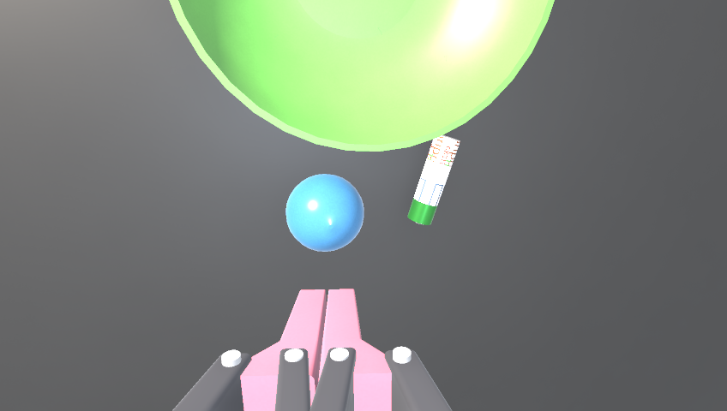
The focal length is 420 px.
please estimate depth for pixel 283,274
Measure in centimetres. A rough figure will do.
From where the picture was taken, pixel 283,274 is about 25 centimetres away.
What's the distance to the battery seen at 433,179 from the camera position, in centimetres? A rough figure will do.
From where the picture was taken, the battery seen at 433,179 is about 23 centimetres away.
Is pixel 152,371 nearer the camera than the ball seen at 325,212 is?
No
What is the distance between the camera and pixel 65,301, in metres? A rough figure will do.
The camera is separated from pixel 65,301 by 0.22 metres.
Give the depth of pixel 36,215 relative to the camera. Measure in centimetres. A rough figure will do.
Measured from the camera, pixel 36,215 is 21 centimetres away.
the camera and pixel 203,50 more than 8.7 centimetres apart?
Yes
